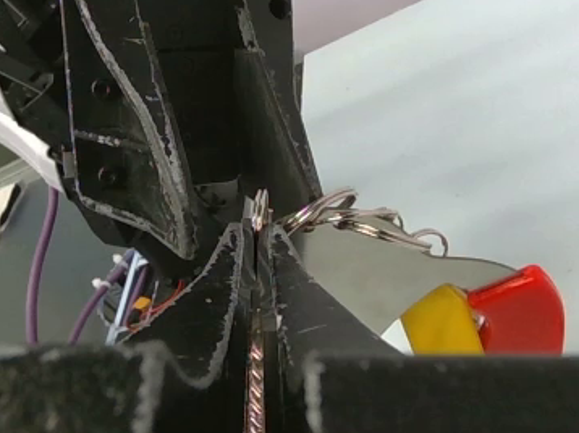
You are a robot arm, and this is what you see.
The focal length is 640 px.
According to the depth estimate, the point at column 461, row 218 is 0.41m from the camera.
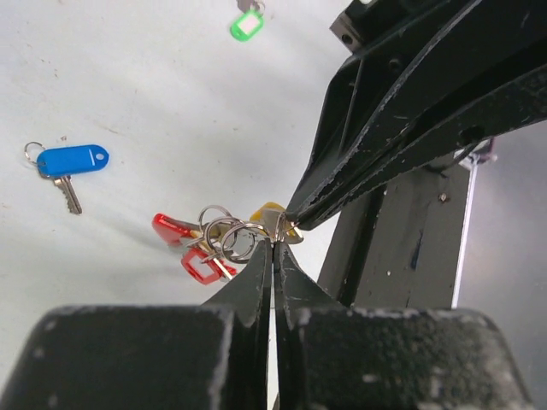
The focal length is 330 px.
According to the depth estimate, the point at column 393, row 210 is 0.37m from the camera.
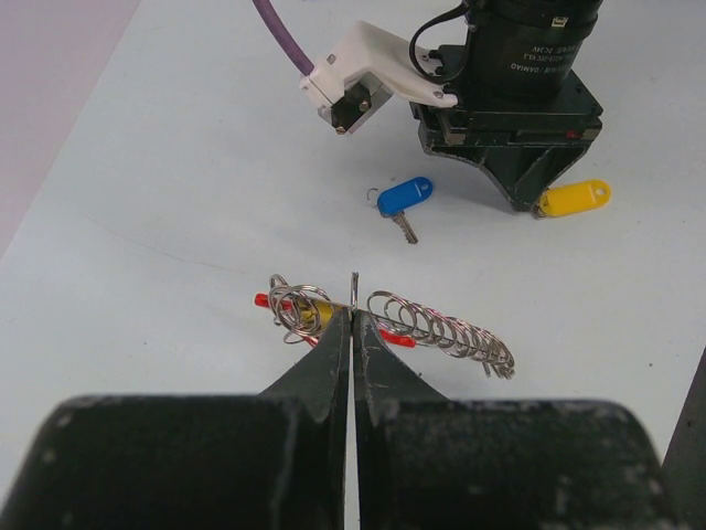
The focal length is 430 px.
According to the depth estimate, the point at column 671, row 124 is 0.31m from the camera.
